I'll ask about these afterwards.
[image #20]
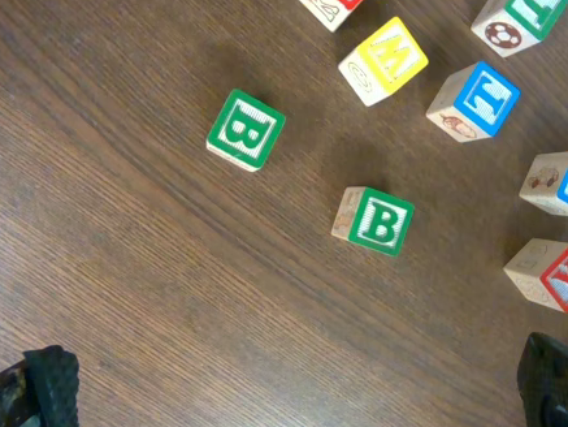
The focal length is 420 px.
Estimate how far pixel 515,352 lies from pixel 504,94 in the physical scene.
165 millimetres
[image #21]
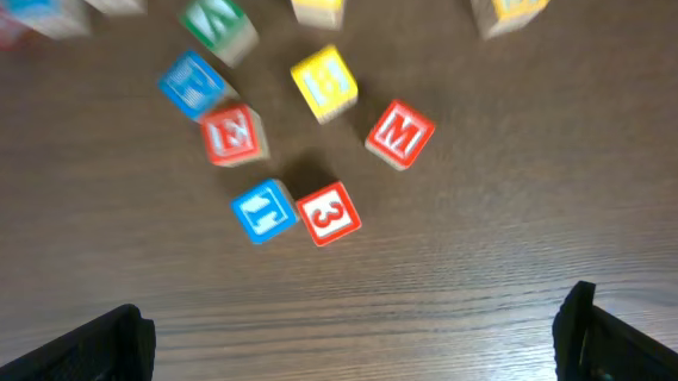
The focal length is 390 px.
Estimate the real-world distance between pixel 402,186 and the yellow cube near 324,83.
86 millimetres
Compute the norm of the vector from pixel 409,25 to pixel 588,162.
151 millimetres
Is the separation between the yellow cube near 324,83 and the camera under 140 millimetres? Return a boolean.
false
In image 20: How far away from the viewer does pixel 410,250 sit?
256 millimetres
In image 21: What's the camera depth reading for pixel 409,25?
258 millimetres
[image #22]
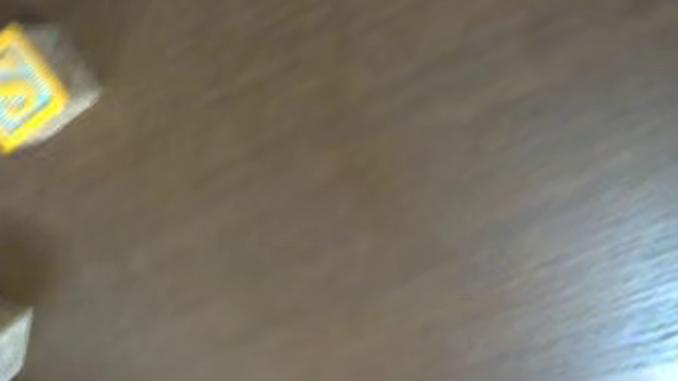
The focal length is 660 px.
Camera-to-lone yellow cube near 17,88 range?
217 millimetres
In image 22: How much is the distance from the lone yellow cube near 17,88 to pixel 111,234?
69 millimetres
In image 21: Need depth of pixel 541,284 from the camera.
262 millimetres
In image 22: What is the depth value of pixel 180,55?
243 millimetres
